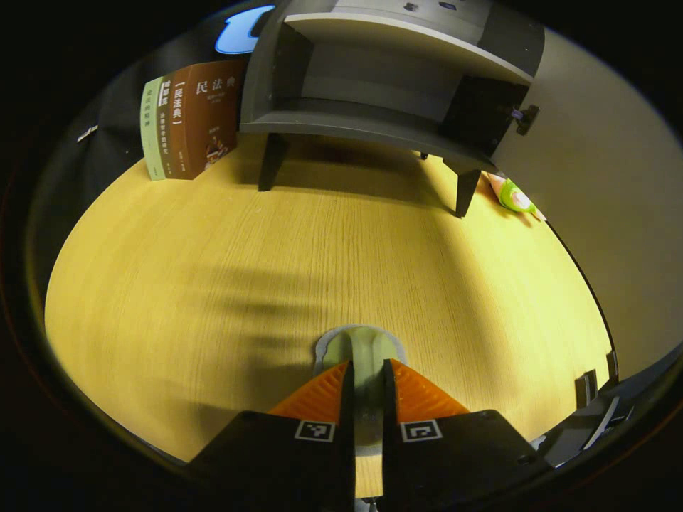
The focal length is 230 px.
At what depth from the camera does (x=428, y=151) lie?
0.252 metres

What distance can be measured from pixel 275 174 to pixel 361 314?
258 millimetres

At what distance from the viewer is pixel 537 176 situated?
17.4 centimetres

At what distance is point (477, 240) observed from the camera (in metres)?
0.315

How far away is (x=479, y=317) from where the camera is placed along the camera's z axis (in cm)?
22.1

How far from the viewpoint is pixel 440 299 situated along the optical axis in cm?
23.3

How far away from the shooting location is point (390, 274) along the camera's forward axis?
247mm

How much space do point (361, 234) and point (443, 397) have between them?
230mm

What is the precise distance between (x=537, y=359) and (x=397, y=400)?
26.0 cm

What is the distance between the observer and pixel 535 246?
34.0cm

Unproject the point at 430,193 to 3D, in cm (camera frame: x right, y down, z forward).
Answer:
(16.1, -13.1, 37.9)

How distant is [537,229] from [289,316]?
561mm

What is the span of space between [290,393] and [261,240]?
186 millimetres

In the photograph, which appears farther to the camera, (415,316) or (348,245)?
(348,245)

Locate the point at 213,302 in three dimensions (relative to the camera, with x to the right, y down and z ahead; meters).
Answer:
(-0.128, 0.050, 0.195)

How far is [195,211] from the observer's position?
0.886 feet

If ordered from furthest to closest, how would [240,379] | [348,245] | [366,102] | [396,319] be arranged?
[366,102]
[348,245]
[396,319]
[240,379]

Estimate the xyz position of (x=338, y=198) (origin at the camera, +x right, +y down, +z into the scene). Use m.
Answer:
(-0.006, -0.095, 0.324)

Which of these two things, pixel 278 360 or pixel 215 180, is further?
pixel 215 180

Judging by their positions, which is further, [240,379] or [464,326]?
[464,326]

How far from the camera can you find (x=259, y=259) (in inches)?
9.28

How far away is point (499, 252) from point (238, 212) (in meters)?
0.400

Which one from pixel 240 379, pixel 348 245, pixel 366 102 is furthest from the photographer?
pixel 366 102
